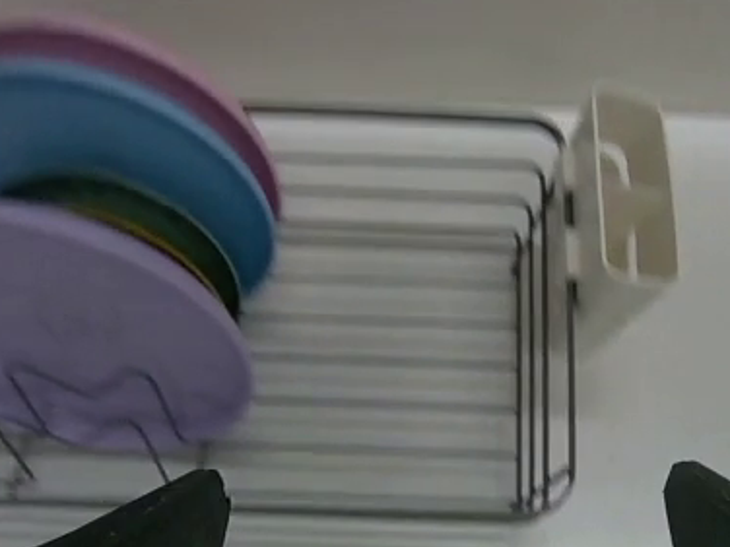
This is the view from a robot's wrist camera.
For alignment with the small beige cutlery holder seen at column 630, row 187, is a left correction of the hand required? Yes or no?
No

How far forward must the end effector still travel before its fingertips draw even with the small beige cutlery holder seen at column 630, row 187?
Around 278 millimeters forward.

